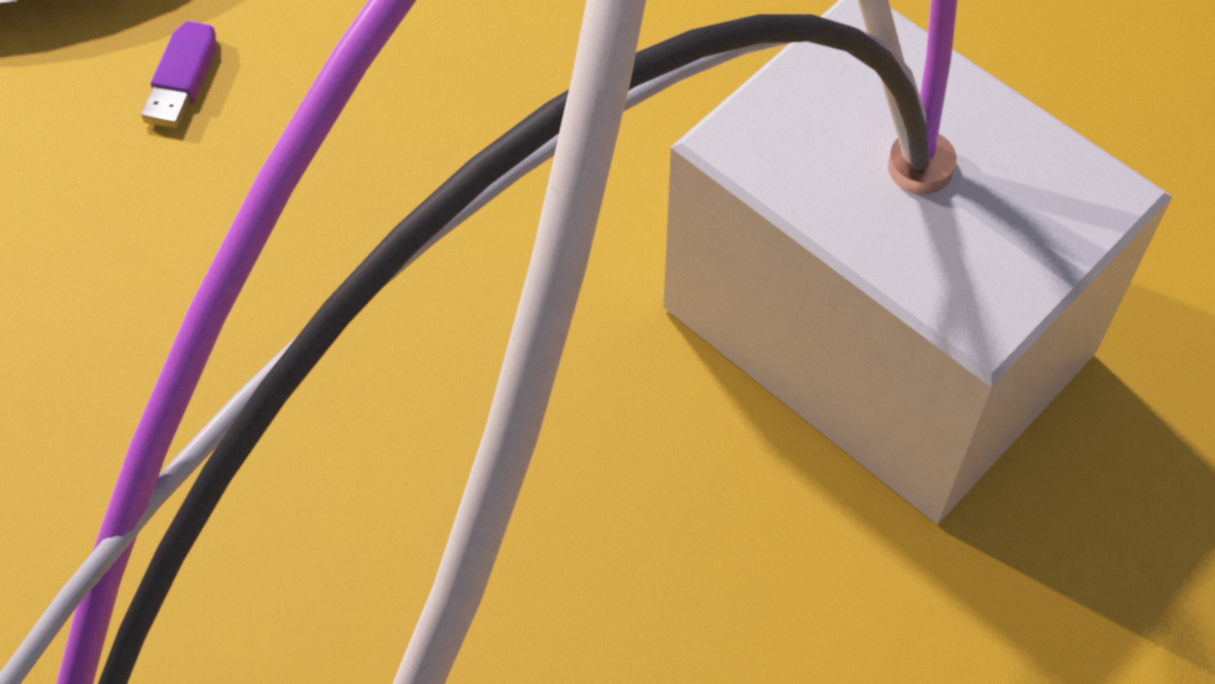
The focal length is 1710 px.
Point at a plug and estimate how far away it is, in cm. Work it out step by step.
Pixel: (180, 74)
Opposite edges: (158, 65), (201, 84)
Apparent size = √((201 - 158)² + (84 - 65)²) = 47 px
True size ≈ 1.6 cm
Depth = focal length · true size / apparent size = 1710 · 1.6 / 47 = 58.2 cm
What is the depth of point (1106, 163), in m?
0.447
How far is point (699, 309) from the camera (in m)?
0.506
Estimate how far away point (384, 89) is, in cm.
56.9
